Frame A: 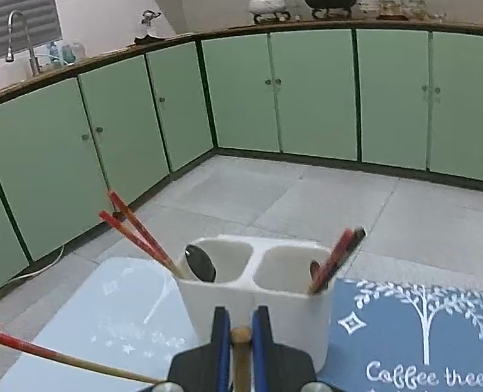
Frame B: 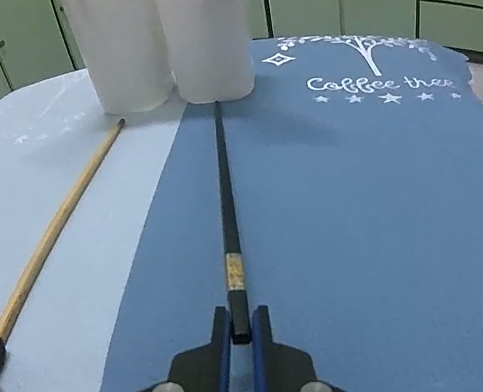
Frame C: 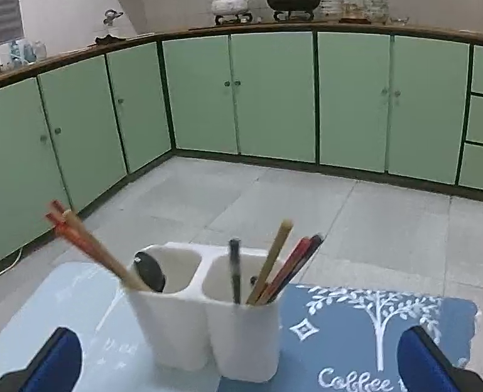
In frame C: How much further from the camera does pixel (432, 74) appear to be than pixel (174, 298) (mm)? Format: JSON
{"value_mm": 1177}
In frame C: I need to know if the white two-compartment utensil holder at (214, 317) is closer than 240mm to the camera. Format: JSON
{"value": false}
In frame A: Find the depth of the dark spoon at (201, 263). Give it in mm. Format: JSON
{"value_mm": 386}
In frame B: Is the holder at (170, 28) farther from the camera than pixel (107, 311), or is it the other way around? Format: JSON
{"value": "holder at (170, 28)"}
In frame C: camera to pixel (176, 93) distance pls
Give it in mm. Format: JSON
{"value_mm": 2213}
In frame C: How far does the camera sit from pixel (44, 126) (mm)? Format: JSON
{"value_mm": 1494}
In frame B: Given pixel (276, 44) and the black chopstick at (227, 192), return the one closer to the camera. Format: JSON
{"value": "black chopstick at (227, 192)"}
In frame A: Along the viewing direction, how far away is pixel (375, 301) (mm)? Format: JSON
{"value_mm": 443}
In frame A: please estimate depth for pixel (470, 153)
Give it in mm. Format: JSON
{"value_mm": 1578}
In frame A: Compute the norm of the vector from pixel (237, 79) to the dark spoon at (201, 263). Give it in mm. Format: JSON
{"value_mm": 1888}
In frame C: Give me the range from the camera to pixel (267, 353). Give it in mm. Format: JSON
{"value_mm": 343}
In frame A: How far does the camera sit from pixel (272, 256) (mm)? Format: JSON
{"value_mm": 368}
